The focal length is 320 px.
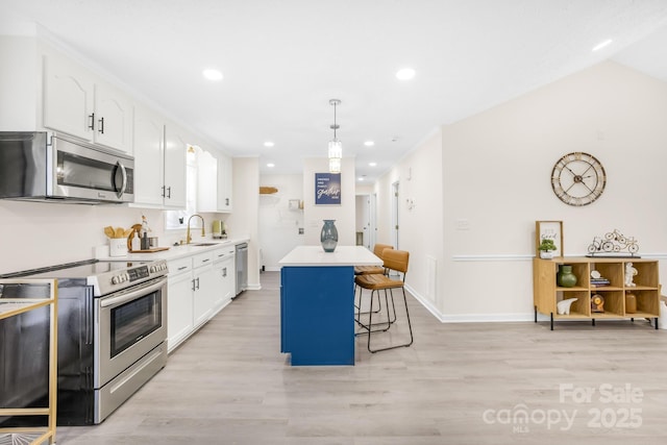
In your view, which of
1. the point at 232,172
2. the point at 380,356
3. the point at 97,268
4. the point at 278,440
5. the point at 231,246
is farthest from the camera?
the point at 232,172

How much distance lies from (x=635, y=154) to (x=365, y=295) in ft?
13.1

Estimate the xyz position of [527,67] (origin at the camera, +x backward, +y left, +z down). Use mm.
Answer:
(-2686, -1650, -1318)

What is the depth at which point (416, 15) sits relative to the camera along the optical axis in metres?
1.90

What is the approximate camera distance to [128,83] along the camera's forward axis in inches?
107

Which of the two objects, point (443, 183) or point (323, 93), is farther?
point (443, 183)

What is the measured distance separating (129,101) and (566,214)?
15.9ft

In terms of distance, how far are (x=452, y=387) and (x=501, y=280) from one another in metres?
1.97

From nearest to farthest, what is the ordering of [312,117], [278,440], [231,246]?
[278,440] → [312,117] → [231,246]

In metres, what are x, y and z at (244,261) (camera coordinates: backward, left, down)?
(-5.38, 1.52, 0.66)

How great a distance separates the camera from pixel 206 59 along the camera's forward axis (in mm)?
2398

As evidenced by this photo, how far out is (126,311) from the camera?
2.15 metres

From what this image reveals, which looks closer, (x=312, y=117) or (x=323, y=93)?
(x=323, y=93)

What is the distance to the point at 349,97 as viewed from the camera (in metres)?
3.13

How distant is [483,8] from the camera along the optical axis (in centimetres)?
187

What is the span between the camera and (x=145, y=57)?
234 centimetres

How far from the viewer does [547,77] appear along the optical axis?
300 cm

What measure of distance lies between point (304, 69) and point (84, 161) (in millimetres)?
1702

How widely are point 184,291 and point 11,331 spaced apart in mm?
1432

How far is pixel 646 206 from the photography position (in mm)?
3869

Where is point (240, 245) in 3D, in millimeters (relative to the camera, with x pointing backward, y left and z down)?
(-5141, 1515, 373)

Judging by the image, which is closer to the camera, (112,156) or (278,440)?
(278,440)

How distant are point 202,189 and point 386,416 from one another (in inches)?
162
